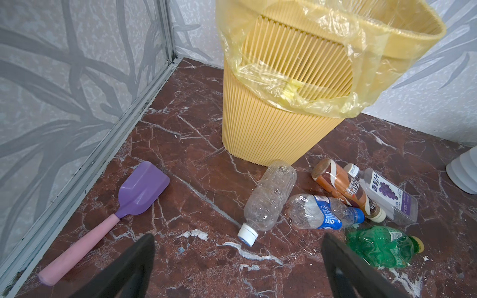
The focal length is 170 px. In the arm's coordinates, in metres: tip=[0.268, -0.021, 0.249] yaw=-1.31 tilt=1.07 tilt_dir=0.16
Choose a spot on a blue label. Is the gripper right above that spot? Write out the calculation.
Blue label: pixel (320, 213)
Where the gripper would land: (211, 261)
Gap right in the image ≈ 0.195 m
Gap up in the image ≈ 0.069 m
Image right, in the arm's axes = (cos(yaw), sin(yaw)) = (cos(-1.31), sin(-1.31)) = (0.258, -0.966)
Image up, in the arm's axes = (-sin(yaw), cos(yaw)) = (0.966, 0.258)
Move = gap right · image right + gap up · image up = 0.195 · (0.258, -0.966) + 0.069 · (0.966, 0.258) = (0.117, -0.171) m
New position = tip + move = (0.268, -0.021) + (0.117, -0.171) = (0.385, -0.192) m
Distance to move = √(0.117² + (-0.171)²) = 0.207 m
Lined up (within 0.02 m)? 0.207 ≥ 0.02, so no
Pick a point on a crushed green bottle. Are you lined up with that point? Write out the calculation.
Crushed green bottle: pixel (382, 245)
Where the gripper would land: (211, 261)
Gap right in the image ≈ 0.316 m
Gap up in the image ≈ 0.020 m
Image right, in the arm's axes = (cos(yaw), sin(yaw)) = (cos(-1.31), sin(-1.31)) = (0.258, -0.966)
Image up, in the arm's axes = (-sin(yaw), cos(yaw)) = (0.966, 0.258)
Move = gap right · image right + gap up · image up = 0.316 · (0.258, -0.966) + 0.020 · (0.966, 0.258) = (0.101, -0.300) m
New position = tip + move = (0.268, -0.021) + (0.101, -0.300) = (0.369, -0.321) m
Distance to move = √(0.101² + (-0.300)²) = 0.317 m
Lined up (within 0.02 m)? 0.317 ≥ 0.02, so no
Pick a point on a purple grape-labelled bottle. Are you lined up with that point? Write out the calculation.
Purple grape-labelled bottle: pixel (387, 196)
Where the gripper would land: (211, 261)
Gap right in the image ≈ 0.382 m
Gap up in the image ≈ 0.111 m
Image right, in the arm's axes = (cos(yaw), sin(yaw)) = (cos(-1.31), sin(-1.31)) = (0.258, -0.966)
Image up, in the arm's axes = (-sin(yaw), cos(yaw)) = (0.966, 0.258)
Move = gap right · image right + gap up · image up = 0.382 · (0.258, -0.966) + 0.111 · (0.966, 0.258) = (0.206, -0.340) m
New position = tip + move = (0.268, -0.021) + (0.206, -0.340) = (0.474, -0.361) m
Distance to move = √(0.206² + (-0.340)²) = 0.398 m
Lined up (within 0.02 m)? 0.398 ≥ 0.02, so no
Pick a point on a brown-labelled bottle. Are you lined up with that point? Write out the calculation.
Brown-labelled bottle: pixel (343, 188)
Where the gripper would land: (211, 261)
Gap right in the image ≈ 0.263 m
Gap up in the image ≈ 0.118 m
Image right, in the arm's axes = (cos(yaw), sin(yaw)) = (cos(-1.31), sin(-1.31)) = (0.258, -0.966)
Image up, in the arm's axes = (-sin(yaw), cos(yaw)) = (0.966, 0.258)
Move = gap right · image right + gap up · image up = 0.263 · (0.258, -0.966) + 0.118 · (0.966, 0.258) = (0.182, -0.224) m
New position = tip + move = (0.268, -0.021) + (0.182, -0.224) = (0.450, -0.245) m
Distance to move = √(0.182² + (-0.224)²) = 0.289 m
Lined up (within 0.02 m)? 0.289 ≥ 0.02, so no
